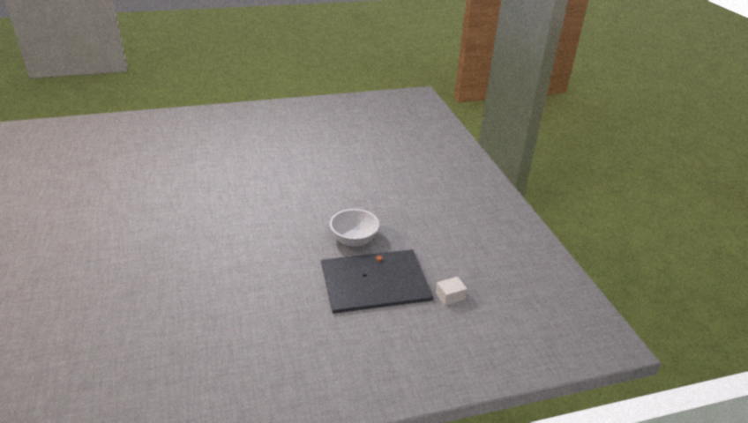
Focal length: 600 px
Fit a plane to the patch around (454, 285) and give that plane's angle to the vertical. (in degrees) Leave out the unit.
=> 90
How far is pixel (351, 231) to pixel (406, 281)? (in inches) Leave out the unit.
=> 7
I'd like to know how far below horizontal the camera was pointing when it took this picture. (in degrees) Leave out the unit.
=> 36
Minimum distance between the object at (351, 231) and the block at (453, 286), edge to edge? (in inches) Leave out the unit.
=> 6
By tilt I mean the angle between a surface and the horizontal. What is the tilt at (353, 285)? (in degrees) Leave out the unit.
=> 0
